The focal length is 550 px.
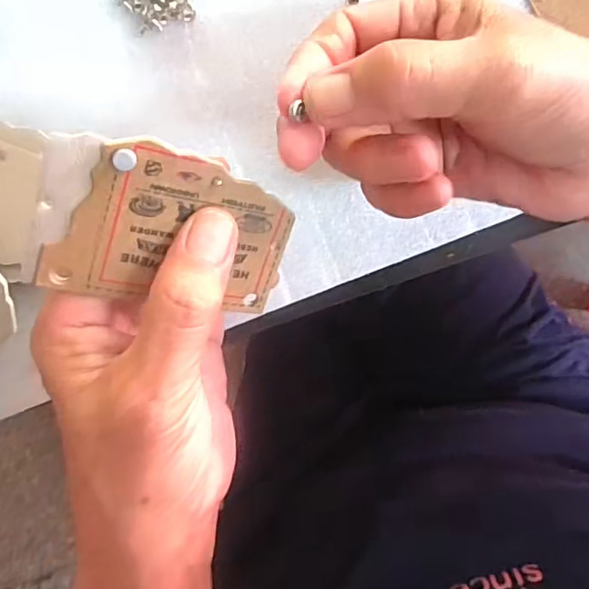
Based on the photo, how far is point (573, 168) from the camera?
17.6 cm

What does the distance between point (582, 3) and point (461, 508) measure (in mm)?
270

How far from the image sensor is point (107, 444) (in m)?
0.181

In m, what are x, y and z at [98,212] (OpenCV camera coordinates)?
(-0.062, -0.027, 0.171)

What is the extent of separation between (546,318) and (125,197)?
0.341m

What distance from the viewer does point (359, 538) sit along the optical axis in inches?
13.23

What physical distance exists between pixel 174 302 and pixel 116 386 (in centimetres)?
3.3

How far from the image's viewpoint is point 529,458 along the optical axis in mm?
352

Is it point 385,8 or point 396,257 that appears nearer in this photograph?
point 385,8

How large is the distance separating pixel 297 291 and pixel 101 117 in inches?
4.70

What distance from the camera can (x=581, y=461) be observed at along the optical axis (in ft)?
1.132

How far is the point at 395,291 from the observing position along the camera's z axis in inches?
15.64

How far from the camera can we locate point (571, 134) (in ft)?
0.527

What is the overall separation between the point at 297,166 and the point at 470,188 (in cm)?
7.1

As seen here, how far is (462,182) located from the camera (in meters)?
0.205

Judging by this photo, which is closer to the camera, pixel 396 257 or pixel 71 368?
pixel 71 368

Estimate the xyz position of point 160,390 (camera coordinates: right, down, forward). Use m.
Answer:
(-0.040, 0.027, 0.172)

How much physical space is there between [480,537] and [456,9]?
0.263 meters

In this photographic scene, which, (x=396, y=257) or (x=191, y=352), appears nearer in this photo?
(x=191, y=352)

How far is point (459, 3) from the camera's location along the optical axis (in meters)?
0.172

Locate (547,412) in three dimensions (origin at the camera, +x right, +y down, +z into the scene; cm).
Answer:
(17.0, 7.6, 38.2)
